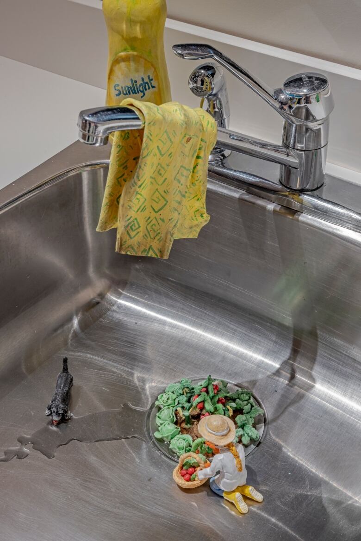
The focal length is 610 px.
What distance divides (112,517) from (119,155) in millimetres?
374

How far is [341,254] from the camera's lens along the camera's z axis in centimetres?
71

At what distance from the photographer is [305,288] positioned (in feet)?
2.53

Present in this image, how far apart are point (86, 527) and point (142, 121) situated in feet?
1.35

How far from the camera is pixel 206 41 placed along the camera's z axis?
2.72ft

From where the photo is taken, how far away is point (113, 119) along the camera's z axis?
0.50 metres

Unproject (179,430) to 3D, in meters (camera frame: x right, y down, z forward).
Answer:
(0.00, 0.19, 0.71)

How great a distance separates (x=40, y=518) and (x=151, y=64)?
1.67ft

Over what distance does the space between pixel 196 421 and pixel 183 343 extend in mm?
142

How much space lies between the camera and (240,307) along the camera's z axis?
33.4 inches

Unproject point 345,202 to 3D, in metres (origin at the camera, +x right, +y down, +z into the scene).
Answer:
(0.20, -0.08, 0.73)

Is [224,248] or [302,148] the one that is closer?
[302,148]

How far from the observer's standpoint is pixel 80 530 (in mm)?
626

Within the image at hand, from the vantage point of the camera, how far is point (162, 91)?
2.36 feet

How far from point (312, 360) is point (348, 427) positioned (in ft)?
0.33

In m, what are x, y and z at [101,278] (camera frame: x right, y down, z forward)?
(-0.12, 0.01, 0.90)

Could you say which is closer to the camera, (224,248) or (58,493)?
(58,493)

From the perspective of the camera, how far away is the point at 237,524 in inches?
24.7

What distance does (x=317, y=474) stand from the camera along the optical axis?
0.68 metres

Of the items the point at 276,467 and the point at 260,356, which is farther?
the point at 260,356

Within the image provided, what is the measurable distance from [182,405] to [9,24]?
0.72 metres
